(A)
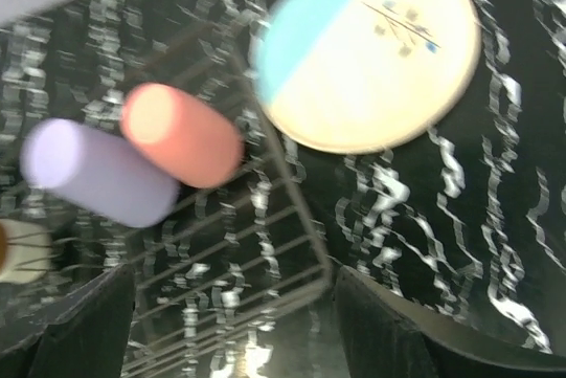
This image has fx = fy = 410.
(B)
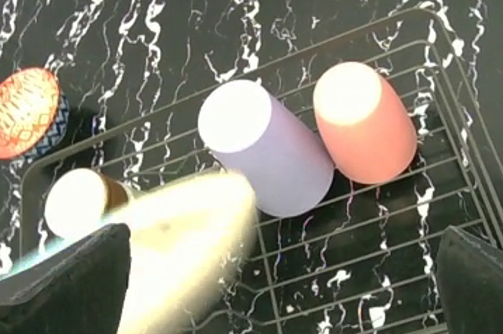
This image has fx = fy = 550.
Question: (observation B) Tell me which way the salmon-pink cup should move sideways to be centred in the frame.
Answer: Left

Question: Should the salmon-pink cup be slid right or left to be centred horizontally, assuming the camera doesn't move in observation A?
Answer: Right

